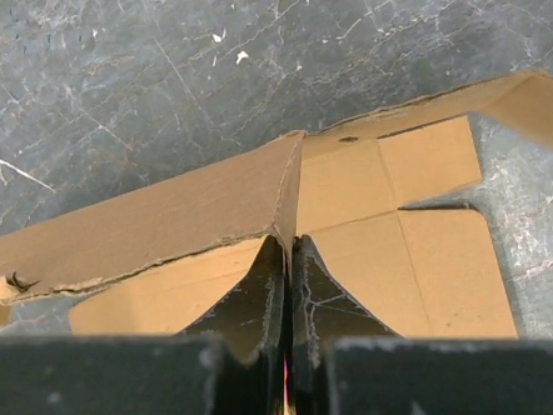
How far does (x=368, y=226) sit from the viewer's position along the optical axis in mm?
351

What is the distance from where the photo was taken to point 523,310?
332 mm

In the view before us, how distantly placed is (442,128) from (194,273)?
220mm

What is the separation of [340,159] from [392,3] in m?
0.114

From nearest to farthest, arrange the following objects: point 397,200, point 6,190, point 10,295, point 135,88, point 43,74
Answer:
point 10,295 < point 397,200 < point 135,88 < point 43,74 < point 6,190

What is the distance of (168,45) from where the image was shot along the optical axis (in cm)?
38.7

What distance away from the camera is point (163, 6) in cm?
38.4

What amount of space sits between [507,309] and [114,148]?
12.99 inches

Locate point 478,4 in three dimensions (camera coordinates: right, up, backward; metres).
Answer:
(0.135, 0.136, -0.315)

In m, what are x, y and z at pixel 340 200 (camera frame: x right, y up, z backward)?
(0.047, 0.005, -0.354)

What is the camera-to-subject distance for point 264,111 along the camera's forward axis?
37.0 centimetres

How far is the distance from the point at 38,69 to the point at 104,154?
0.098 m

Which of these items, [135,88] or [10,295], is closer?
[10,295]

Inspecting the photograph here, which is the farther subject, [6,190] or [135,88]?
[6,190]

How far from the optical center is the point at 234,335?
0.078 metres

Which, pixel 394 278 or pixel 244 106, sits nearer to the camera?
pixel 394 278

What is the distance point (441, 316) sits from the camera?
1.130 ft

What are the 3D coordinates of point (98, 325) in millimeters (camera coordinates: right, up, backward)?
(-156, -103, -436)

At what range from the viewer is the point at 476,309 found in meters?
0.337

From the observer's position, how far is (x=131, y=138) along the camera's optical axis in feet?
1.338

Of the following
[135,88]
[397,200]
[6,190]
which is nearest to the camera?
[397,200]

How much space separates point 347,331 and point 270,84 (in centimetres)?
30.8

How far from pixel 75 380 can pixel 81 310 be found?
0.443 m
